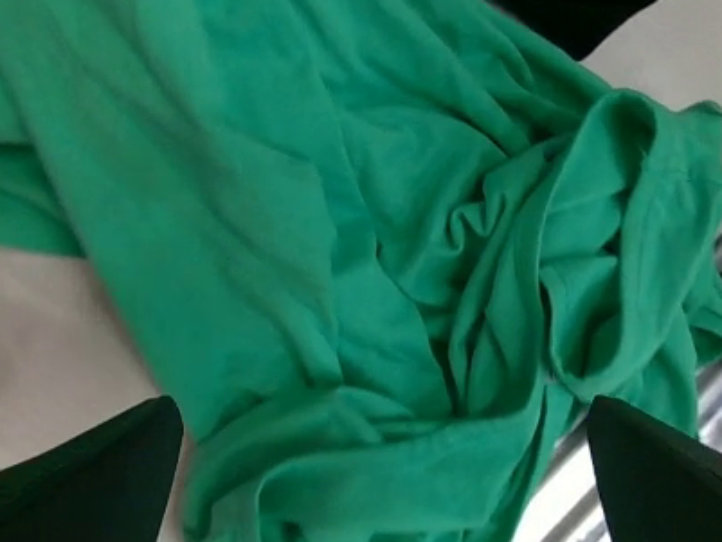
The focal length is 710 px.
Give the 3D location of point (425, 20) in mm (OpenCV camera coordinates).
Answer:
(23, -89, 259)

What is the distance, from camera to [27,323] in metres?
0.28

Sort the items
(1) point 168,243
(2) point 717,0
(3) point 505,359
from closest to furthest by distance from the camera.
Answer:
(1) point 168,243 → (3) point 505,359 → (2) point 717,0

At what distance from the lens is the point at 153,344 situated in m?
0.26

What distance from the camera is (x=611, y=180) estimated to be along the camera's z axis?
0.850ft

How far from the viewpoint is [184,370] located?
10.64 inches

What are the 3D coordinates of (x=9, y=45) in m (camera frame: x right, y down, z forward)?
(-0.105, -0.067, 0.222)

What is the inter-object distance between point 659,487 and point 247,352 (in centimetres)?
19.1

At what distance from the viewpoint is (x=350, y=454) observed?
25.7 cm

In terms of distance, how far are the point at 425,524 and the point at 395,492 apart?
0.02m

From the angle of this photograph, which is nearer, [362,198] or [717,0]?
[362,198]

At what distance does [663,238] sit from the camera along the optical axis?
0.26m

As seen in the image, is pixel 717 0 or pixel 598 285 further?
pixel 717 0

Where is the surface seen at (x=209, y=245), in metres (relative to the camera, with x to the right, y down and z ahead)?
(-0.053, -0.008, 0.253)

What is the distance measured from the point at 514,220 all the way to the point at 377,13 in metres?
0.09

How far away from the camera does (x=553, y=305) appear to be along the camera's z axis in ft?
0.81

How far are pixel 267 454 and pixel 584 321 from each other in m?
0.13

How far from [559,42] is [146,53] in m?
0.18

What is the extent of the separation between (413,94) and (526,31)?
0.160ft

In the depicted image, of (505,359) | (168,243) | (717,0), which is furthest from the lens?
(717,0)

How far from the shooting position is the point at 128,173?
238mm

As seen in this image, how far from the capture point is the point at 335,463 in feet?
0.84
